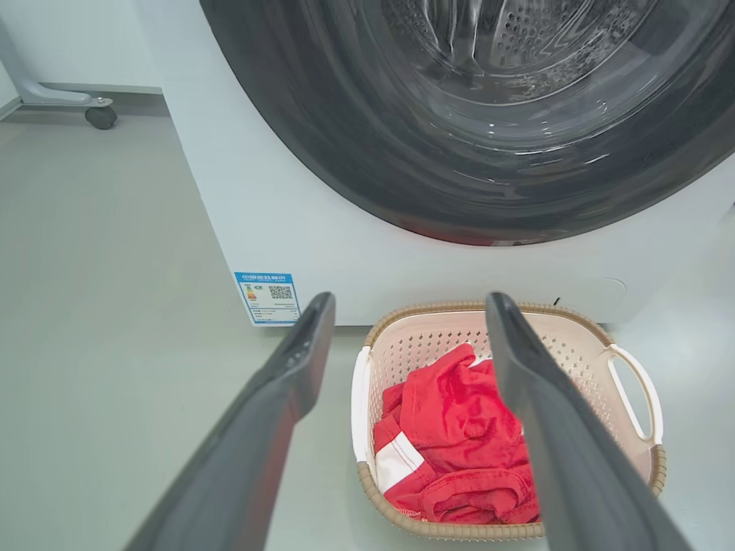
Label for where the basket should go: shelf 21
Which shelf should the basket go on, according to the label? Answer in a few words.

Shelf 21

depth of the laundry basket seen at (414, 343)
Give it in metres. Format: JSON

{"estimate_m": 0.456}

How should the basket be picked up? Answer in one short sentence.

Lift it by its white side handles and keep it level so nothing falls out.

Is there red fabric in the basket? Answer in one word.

Yes

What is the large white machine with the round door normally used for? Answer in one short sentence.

It is normally used for washing clothes.

